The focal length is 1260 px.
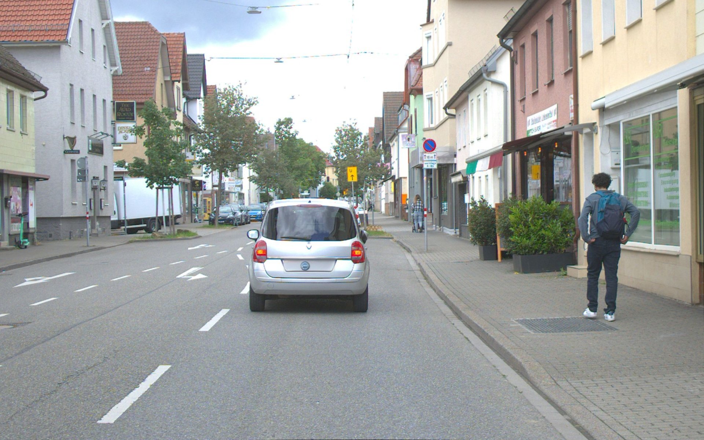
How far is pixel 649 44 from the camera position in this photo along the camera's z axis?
18.4 m

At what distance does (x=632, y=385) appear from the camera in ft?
33.5

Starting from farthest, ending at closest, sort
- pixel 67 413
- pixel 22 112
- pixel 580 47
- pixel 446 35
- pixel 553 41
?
pixel 446 35 → pixel 22 112 → pixel 553 41 → pixel 580 47 → pixel 67 413

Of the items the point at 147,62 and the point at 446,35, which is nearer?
the point at 446,35

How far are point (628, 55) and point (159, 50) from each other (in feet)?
195

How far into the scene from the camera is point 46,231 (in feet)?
152

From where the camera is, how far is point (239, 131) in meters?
76.8

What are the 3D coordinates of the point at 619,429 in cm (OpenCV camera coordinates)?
(184, 145, 853)

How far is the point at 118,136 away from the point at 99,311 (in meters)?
43.8

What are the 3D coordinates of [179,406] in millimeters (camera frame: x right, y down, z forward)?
(-1275, 1419, 9414)

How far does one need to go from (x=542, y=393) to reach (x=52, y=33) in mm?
43400

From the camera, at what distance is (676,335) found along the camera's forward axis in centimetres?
1312

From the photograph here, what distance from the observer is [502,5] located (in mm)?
52261

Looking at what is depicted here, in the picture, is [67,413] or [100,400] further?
[100,400]

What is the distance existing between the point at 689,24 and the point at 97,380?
30.9 feet

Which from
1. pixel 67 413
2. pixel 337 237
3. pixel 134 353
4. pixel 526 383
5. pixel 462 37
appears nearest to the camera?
pixel 67 413

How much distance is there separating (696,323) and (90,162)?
34.5m

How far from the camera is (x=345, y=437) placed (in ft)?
26.9

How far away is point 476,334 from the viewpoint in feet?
48.7

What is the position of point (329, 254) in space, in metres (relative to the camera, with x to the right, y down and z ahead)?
(-0.27, 0.51, 16.50)

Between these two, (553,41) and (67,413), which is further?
(553,41)

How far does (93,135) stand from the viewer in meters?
54.2

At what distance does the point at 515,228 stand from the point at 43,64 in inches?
1227
